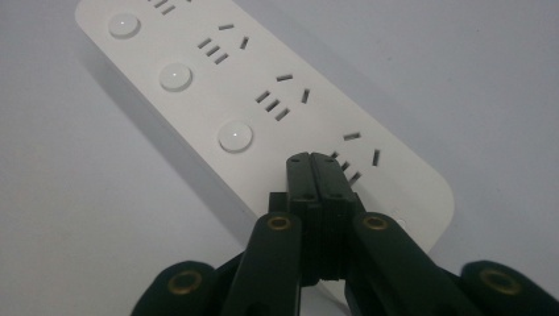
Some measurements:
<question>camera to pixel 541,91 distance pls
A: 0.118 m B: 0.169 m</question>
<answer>B</answer>
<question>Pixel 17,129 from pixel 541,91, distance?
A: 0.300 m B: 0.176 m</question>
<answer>A</answer>
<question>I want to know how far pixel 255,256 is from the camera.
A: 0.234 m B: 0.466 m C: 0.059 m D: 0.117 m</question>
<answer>C</answer>
